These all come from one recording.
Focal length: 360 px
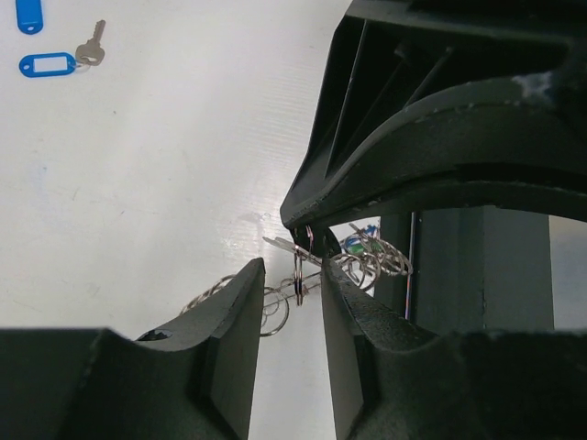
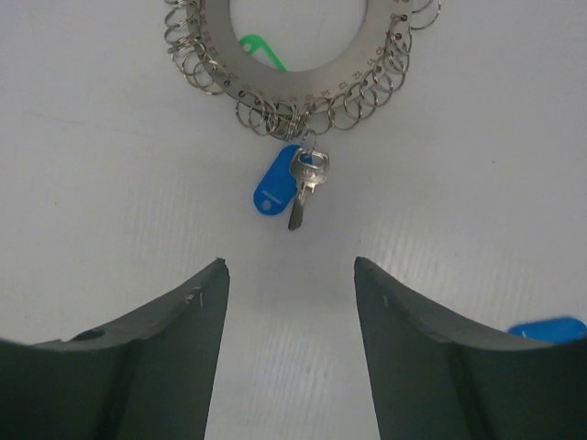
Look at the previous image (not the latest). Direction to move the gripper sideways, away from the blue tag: right.
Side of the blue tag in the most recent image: right.
